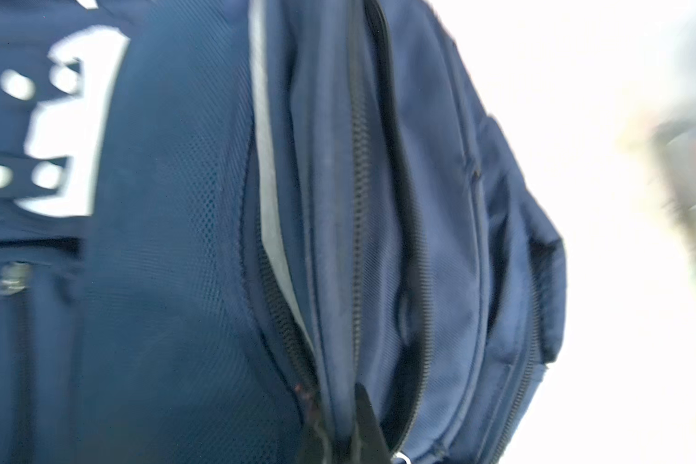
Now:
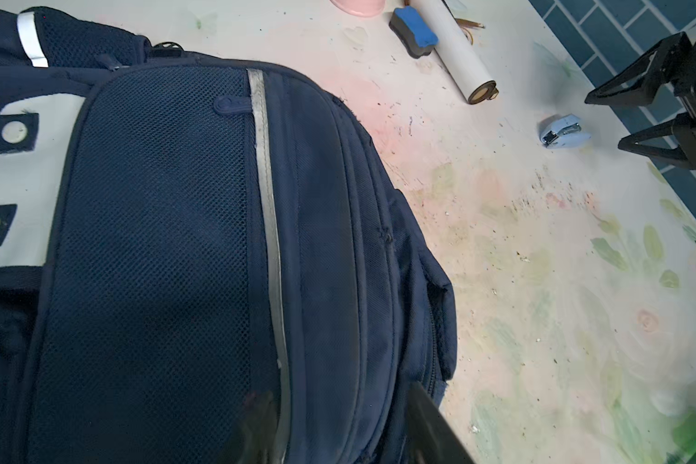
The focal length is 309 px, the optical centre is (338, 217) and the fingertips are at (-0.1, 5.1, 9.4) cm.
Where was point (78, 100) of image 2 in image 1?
[118, 39]
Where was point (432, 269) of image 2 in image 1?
[535, 221]
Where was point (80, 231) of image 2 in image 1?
[115, 177]
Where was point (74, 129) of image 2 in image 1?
[115, 72]
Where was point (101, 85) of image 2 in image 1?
[142, 20]
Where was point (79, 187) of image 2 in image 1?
[117, 135]
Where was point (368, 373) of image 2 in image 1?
[443, 346]
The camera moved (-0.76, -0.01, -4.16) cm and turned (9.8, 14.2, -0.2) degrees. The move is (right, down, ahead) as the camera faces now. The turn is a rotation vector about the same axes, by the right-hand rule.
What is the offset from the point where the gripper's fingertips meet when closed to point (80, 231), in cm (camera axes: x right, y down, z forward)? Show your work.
Same point in image 1: (115, 177)
Lens distortion: small
Corrected for the turn = (115, 177) rotated by (-9.8, -14.2, 0.2) degrees = (-27, 226)
Shift in x = -27 - 80 = -107 px
Pixels from centre = -27 - 338 = -365 px
Depth = (focal length * move right - pixels from centre * move ahead) / shift = (309 * (-0.76) - (-365) * (-4.16)) / (-107) = (-234.84 - 1518.4) / (-107) = -1753.24 / (-107) = 16.4 cm
Right of the camera ~ -13.6 cm
Down from the camera ~ 0.6 cm
Offset = (right, down, depth) - fingertips = (-13.6, 0.6, 16.4) - (-0.1, 5.1, 9.4) = (-13.5, -4.5, 7.0) cm
Between the fingers? no
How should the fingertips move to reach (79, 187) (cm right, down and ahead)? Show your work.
Same point in image 1: (117, 135)
Lens distortion: small
Corrected for the turn = (117, 135) rotated by (-9.8, -14.2, 0.2) degrees = (-15, 175)
Shift in x = -15 - 79 = -94 px
Pixels from centre = -15 - 338 = -353 px
Depth = (focal length * move right - pixels from centre * move ahead) / shift = (309 * (-0.76) - (-353) * (-4.16)) / (-94) = (-234.84 - 1468.48) / (-94) = -1703.32 / (-94) = 18.1 cm
Right of the camera = (x - centre x) * depth / focal length = (79 - 338) * 18.1 / 309 = -15.2 cm
Down from the camera = (y - centre y) * depth / focal length = (187 - 217) * 18.1 / 309 = -1.8 cm
Offset = (right, down, depth) - fingertips = (-15.2, -1.8, 18.1) - (-0.1, 5.1, 9.4) = (-15.1, -6.9, 8.7) cm
Between the fingers? no
